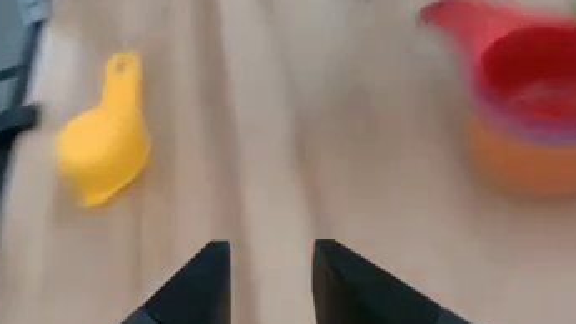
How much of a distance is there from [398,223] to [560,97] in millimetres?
111

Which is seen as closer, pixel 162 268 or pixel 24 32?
pixel 162 268

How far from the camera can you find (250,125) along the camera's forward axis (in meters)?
0.373

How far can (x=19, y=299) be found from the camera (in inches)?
12.57

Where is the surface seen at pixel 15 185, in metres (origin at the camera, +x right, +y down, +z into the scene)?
(-0.206, 0.017, 0.384)

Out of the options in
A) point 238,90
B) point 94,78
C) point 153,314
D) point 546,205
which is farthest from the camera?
point 94,78

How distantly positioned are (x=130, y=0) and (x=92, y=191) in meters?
0.234

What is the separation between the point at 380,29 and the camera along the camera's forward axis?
407 millimetres

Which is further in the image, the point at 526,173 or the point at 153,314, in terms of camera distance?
the point at 526,173

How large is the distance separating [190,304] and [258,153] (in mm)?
282

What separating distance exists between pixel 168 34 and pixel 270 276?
0.840 feet

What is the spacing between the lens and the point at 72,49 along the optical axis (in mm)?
479

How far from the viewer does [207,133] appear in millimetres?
377

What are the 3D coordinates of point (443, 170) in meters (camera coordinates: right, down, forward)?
(0.087, 0.005, 0.321)

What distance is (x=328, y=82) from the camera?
38.4cm

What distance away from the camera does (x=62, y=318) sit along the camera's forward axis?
1.003ft

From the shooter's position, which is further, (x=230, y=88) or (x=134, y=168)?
(x=230, y=88)

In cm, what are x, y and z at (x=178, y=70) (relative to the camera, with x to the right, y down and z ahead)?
(-8.9, -7.4, 42.7)

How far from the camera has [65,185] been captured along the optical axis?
1.225 ft

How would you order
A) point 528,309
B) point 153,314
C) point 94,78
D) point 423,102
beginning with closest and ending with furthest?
point 153,314
point 528,309
point 423,102
point 94,78

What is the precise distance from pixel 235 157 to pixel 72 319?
0.472ft

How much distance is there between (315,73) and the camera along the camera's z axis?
39.1cm

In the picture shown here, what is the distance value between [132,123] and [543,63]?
25.3 centimetres
